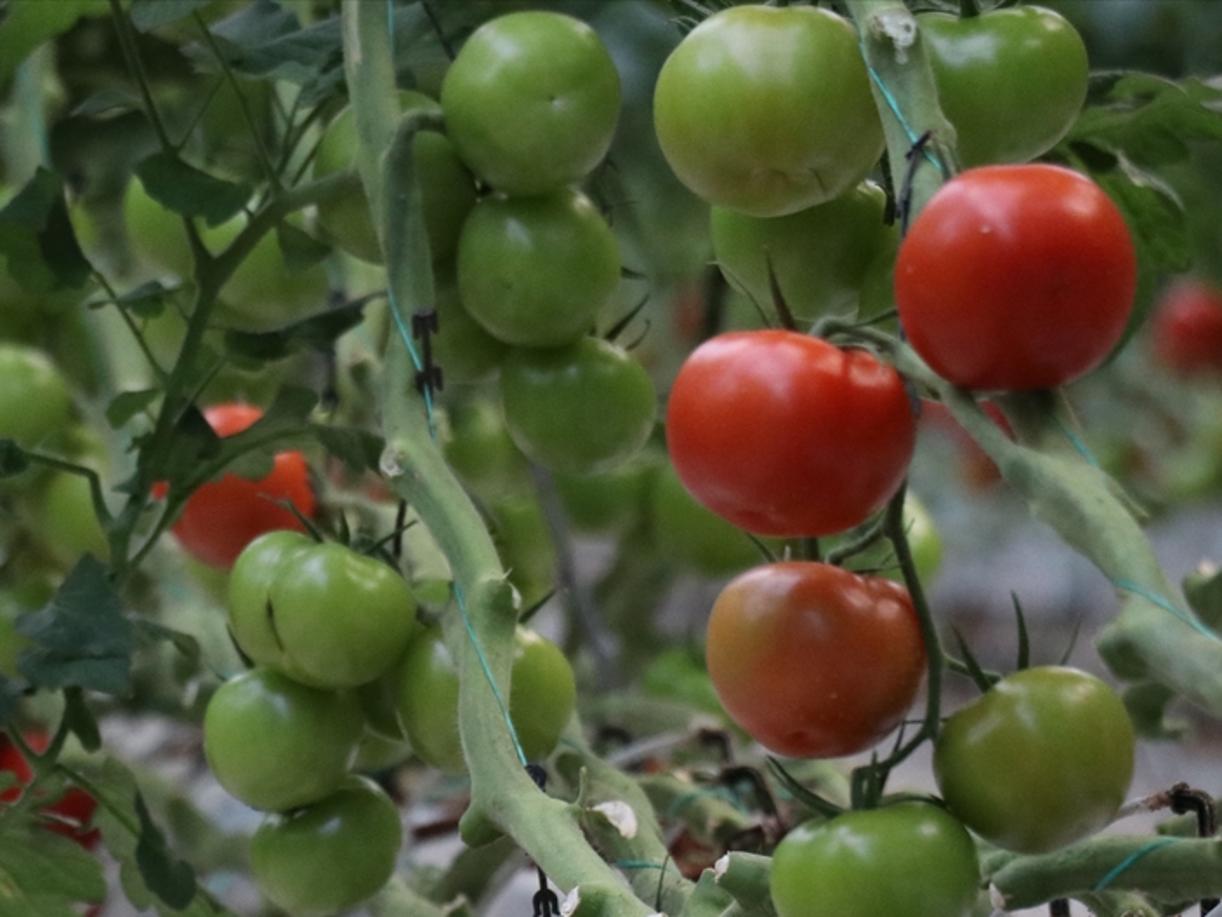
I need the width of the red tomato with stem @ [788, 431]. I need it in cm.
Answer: 6.9
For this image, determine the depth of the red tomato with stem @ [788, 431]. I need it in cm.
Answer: 80.9
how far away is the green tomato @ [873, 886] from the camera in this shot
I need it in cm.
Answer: 80.7
